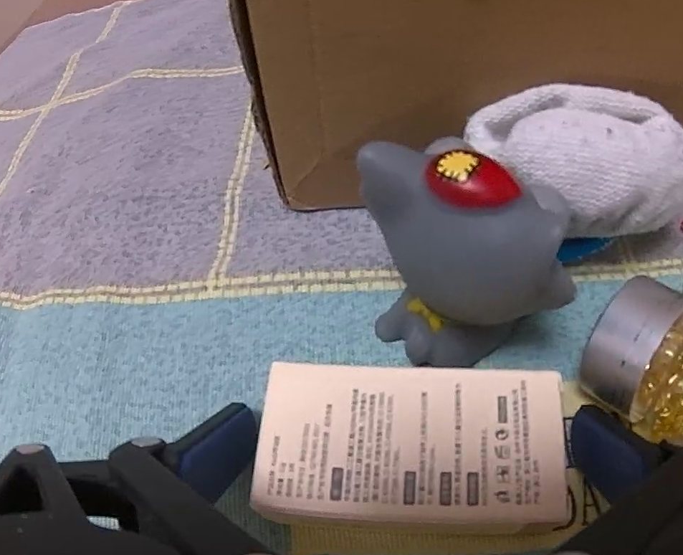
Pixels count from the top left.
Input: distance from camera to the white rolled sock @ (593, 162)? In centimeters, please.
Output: 13.3cm
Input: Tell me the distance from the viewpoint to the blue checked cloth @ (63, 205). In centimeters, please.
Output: 22.9cm
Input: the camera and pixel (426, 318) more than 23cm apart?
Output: no
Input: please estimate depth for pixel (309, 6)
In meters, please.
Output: 0.138m
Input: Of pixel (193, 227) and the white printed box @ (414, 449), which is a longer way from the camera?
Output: pixel (193, 227)
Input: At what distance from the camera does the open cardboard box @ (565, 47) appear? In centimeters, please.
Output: 13.8cm
